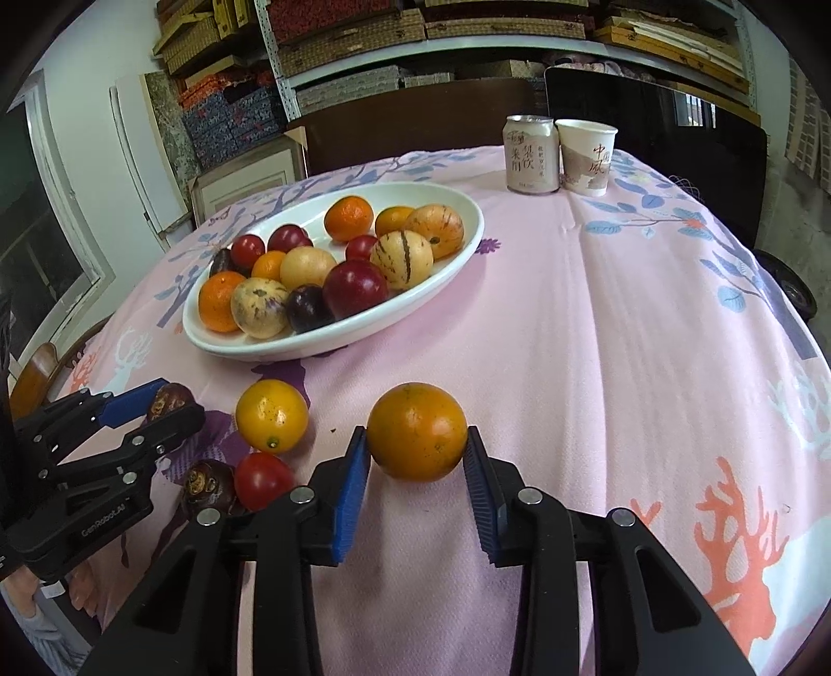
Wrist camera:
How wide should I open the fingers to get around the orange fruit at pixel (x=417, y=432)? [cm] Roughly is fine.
It measures about 4 cm.
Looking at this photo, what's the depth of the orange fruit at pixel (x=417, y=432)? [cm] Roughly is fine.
I'd say 10 cm.
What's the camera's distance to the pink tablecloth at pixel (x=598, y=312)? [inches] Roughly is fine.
I'd say 7 in.
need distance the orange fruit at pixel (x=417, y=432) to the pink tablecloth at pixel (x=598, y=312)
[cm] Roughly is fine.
Best guess: 14 cm.
